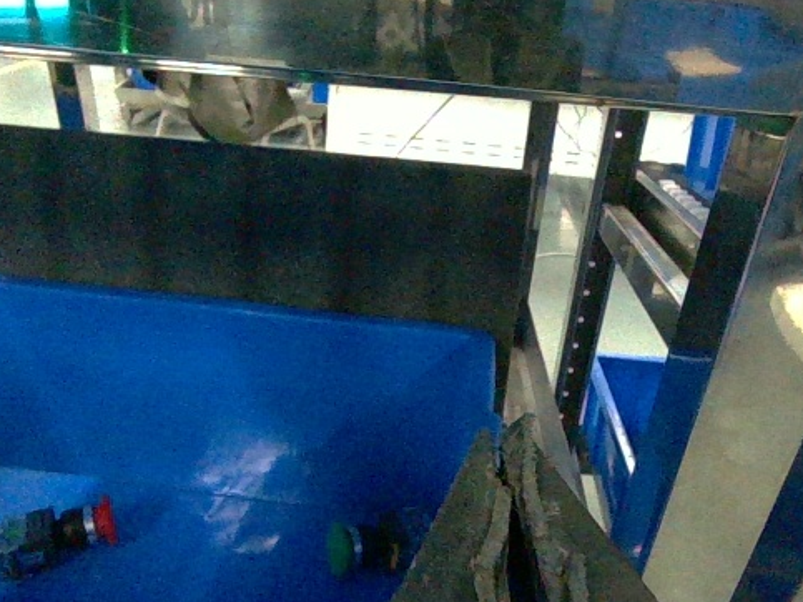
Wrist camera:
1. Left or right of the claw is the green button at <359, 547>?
I'd say left.
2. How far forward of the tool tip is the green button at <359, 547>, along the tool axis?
Roughly 235 mm ahead of the tips.
